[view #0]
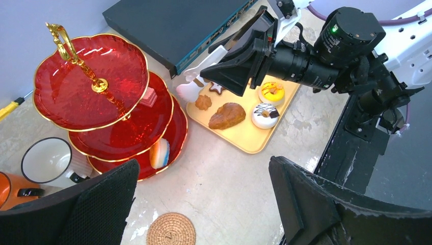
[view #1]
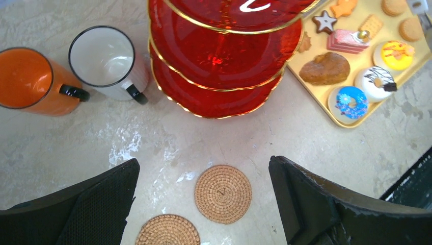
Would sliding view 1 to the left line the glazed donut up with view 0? yes
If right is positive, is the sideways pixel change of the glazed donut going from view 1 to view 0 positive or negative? negative
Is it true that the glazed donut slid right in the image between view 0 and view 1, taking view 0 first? yes
